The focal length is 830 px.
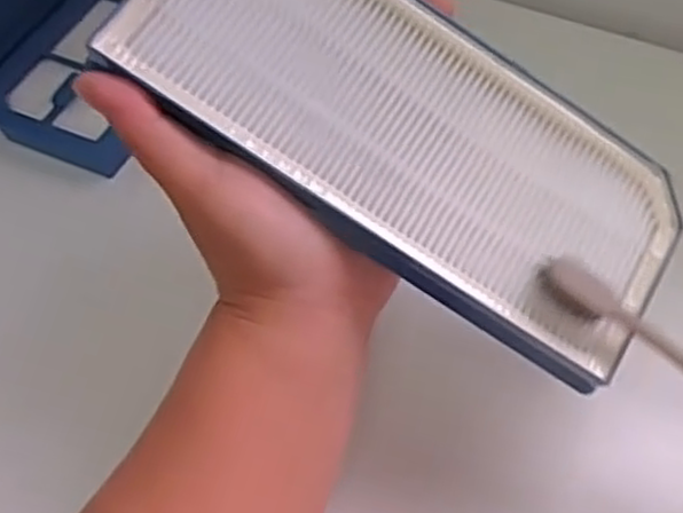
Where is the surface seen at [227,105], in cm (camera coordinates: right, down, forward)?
(-3.7, -5.1, 28.1)

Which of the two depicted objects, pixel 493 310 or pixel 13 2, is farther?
pixel 13 2

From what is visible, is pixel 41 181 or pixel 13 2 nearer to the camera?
pixel 13 2

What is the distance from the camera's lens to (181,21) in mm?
283

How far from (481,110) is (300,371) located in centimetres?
11.2

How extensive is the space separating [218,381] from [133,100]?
94mm

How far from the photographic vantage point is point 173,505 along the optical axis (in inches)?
10.72

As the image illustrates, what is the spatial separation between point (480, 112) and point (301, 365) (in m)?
0.109

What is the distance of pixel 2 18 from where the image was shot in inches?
18.85

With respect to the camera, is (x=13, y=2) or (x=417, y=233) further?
(x=13, y=2)

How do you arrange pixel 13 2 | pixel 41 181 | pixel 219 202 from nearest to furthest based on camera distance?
pixel 219 202, pixel 13 2, pixel 41 181

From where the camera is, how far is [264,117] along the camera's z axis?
0.928 ft

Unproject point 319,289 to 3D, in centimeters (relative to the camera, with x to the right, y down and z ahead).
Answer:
(-0.7, 1.0, 27.7)

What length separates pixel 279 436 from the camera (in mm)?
273

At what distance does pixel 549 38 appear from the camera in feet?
2.130

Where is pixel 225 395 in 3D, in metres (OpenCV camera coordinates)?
(-0.036, 0.044, 0.275)

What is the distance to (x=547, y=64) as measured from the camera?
655mm

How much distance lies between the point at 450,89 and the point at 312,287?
0.088 meters

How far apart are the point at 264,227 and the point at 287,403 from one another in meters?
0.057

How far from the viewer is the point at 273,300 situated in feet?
0.903

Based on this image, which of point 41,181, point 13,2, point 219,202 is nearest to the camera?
point 219,202

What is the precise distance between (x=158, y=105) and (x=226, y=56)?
0.032 meters

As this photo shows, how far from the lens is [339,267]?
0.921 feet
